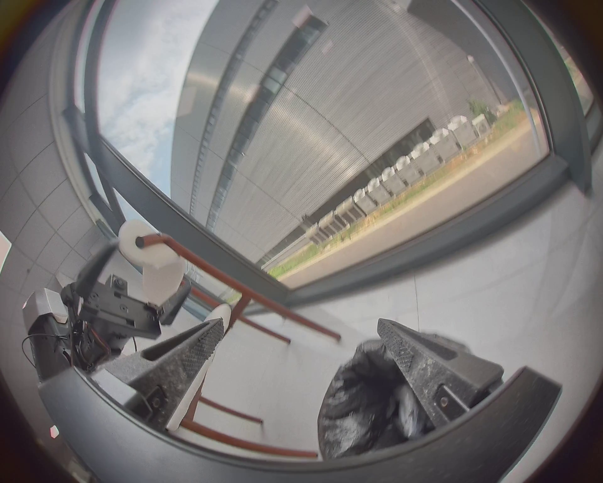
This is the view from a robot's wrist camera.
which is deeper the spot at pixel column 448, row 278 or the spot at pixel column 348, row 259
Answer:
the spot at pixel column 348, row 259
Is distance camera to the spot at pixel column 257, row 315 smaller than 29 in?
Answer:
no
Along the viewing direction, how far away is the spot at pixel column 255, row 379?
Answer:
29.5 in
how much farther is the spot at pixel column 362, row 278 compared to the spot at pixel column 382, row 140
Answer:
9.4 in
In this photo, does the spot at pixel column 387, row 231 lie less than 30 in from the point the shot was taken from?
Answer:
yes
